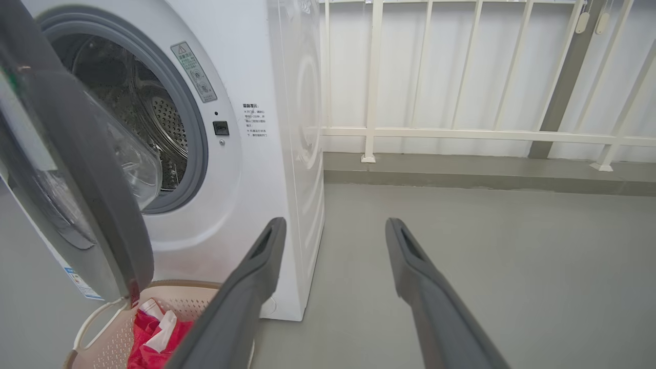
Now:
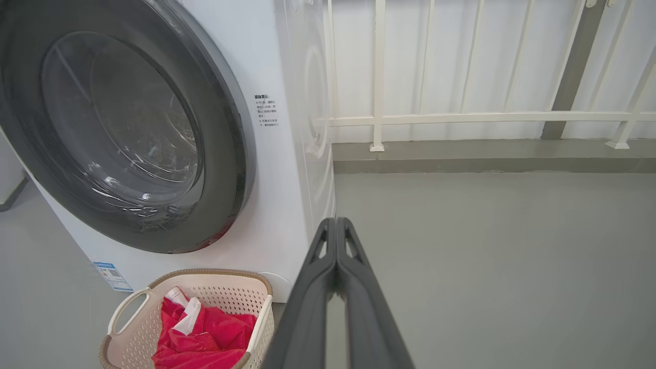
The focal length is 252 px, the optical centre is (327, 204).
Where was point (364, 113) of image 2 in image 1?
[356, 123]
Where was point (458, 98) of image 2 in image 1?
[450, 114]
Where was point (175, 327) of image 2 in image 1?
[147, 343]
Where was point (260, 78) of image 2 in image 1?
[249, 87]
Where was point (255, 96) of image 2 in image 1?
[243, 105]
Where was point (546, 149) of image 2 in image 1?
[533, 168]
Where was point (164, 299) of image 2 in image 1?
[138, 311]
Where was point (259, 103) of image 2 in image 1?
[247, 112]
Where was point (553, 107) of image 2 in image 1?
[541, 128]
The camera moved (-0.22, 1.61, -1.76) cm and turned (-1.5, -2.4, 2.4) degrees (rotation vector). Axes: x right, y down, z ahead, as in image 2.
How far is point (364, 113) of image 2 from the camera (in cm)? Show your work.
In image 1: (356, 123)
Lens distortion: small
Without the rotation = (356, 123) rotated by (1.5, 2.4, -2.4) degrees = (363, 114)
Disparity in x = 363 - 364 = -1 px, too small to triangulate
Depth by eye ≈ 142.9 cm
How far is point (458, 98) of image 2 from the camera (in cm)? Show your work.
In image 1: (450, 114)
Lens distortion: small
Without the rotation = (450, 114) rotated by (1.5, 2.4, -2.4) degrees = (461, 99)
Disparity in x = 461 - 458 = 3 px, too small to triangulate
Depth by eye ≈ 134.6 cm
